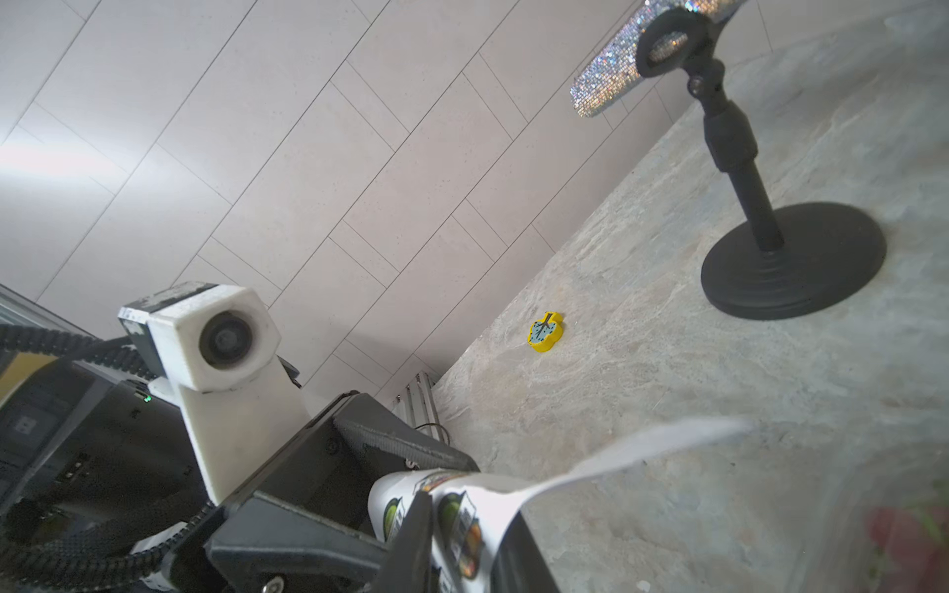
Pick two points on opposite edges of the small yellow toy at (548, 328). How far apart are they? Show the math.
True span ≈ 5.8 cm
Opposite edges: (531, 346), (561, 316)
Span in pixels = sqrt((561 - 531)^2 + (346 - 316)^2) = 42 px
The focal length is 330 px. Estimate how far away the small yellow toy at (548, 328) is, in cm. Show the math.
Depth = focal length * true span / span in pixels = 330 * 5.8 / 42 = 45.6 cm
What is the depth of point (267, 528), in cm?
11.3
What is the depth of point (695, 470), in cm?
25.3
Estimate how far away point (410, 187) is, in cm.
56.6
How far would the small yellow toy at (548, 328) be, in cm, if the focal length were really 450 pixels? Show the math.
Depth = focal length * true span / span in pixels = 450 * 5.8 / 42 = 62.1 cm
